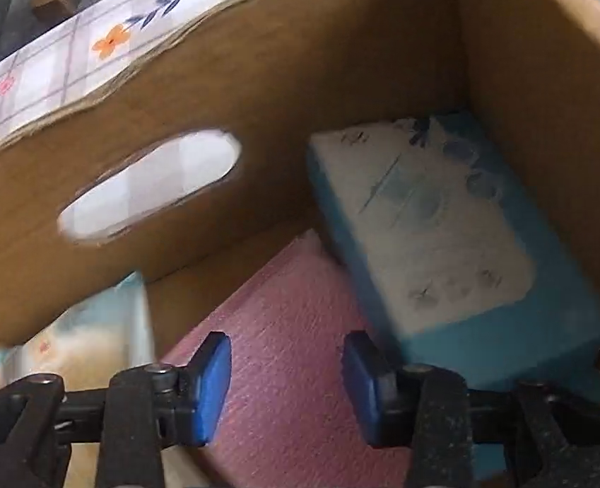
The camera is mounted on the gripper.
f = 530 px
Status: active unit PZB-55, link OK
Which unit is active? PZB-55
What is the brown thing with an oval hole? A cardboard box
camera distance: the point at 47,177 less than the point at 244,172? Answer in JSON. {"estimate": true}
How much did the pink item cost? I can't tell its price from the photo.
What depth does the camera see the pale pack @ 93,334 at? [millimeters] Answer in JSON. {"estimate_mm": 212}
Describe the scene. A two-fingered gripper with blue pads reaches into a cardboard box that has an oval handle hole. Inside are a blue and white carton, a pink textured item and a pale pack at the lower left. A checked cloth with flowers is visible outside the box.
